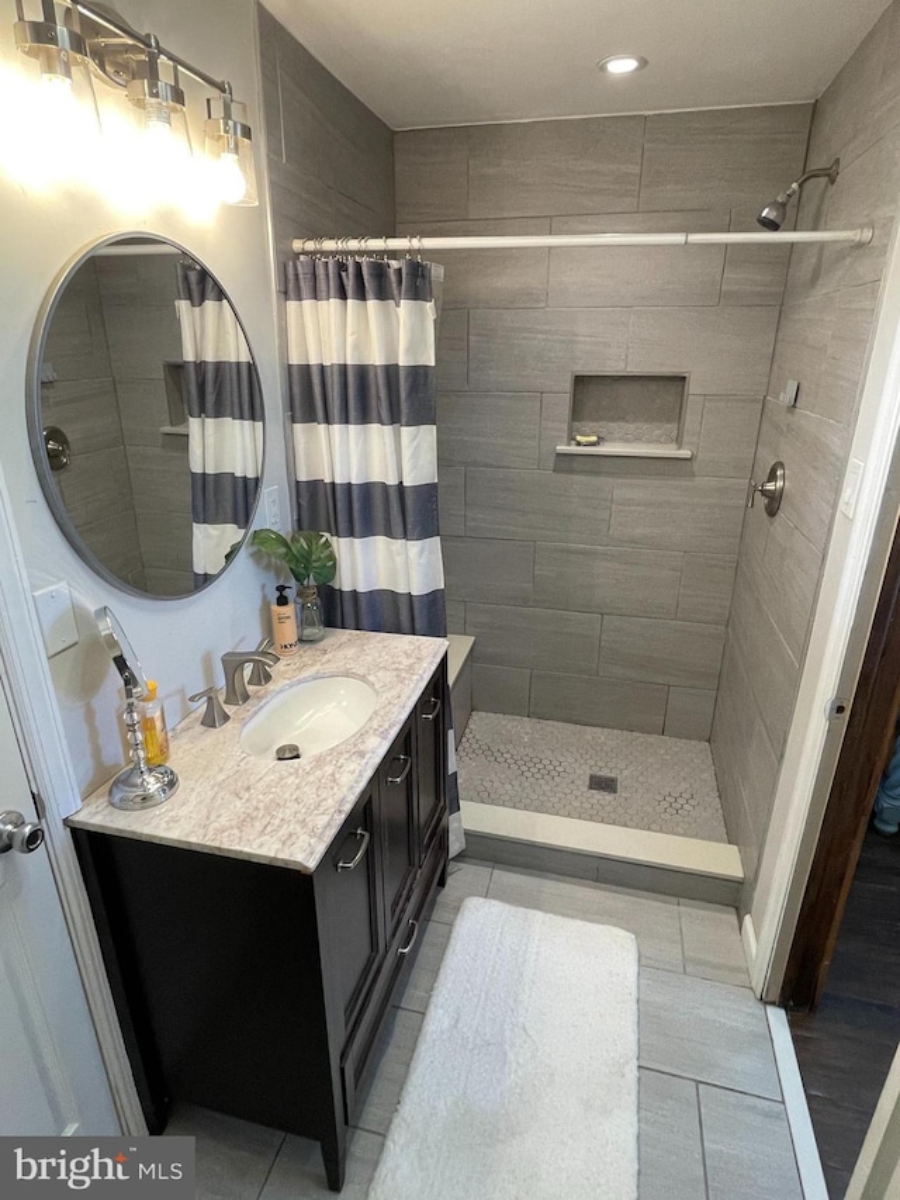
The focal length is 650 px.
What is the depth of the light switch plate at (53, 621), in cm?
117.5
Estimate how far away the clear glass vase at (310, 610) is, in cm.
195.4
